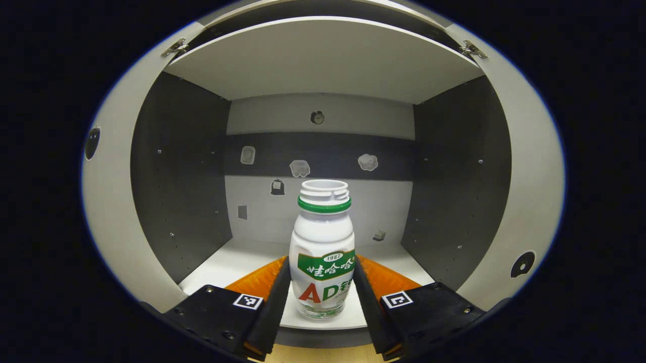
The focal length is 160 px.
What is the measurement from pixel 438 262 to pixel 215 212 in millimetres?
516

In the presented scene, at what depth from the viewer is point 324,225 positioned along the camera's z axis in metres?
0.109

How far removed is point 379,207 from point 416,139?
226 mm

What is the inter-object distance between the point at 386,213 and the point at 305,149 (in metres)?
0.276

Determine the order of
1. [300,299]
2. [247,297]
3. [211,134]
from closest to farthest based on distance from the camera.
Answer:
1. [247,297]
2. [300,299]
3. [211,134]

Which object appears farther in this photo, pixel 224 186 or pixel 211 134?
pixel 224 186

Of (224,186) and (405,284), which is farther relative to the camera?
(224,186)

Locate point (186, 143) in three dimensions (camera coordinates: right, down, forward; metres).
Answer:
(-0.260, -0.089, 0.219)

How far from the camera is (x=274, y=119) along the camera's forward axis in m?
0.354

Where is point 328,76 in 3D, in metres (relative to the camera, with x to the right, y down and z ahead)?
(0.012, -0.240, 0.250)

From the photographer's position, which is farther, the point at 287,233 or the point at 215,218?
the point at 287,233

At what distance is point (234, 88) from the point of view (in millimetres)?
270

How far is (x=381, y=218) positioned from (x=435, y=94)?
37.8 cm

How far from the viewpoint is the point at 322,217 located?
0.358 ft

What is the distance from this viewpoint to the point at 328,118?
35.6cm

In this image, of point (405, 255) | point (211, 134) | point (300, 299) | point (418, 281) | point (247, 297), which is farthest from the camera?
point (405, 255)

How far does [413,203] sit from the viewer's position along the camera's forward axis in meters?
0.370

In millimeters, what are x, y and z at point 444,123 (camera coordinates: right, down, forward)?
(245, -137, 233)

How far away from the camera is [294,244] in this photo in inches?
4.43

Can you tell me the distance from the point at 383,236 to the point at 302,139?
36.2 centimetres

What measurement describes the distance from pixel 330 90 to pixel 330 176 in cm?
23.7

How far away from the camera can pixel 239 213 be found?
1.282 feet

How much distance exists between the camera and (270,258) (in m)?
0.340
